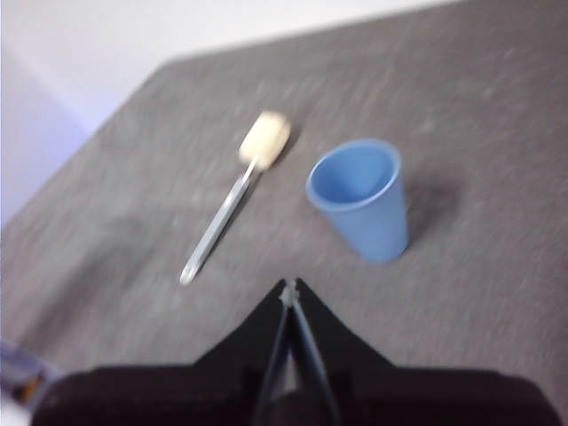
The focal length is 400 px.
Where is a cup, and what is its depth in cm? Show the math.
Position in the image: (353, 185)
Edges: (349, 141), (361, 256)
Apparent size = sqrt((361 - 349)**2 + (256 - 141)**2) = 116 px
Physical size ~ 11.4 cm
Distance from the camera = focal length * physical size / apparent size = 400 * 11.4 / 116 = 39.3 cm
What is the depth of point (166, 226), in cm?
58.8
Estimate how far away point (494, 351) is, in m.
0.316
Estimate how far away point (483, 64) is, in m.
0.537
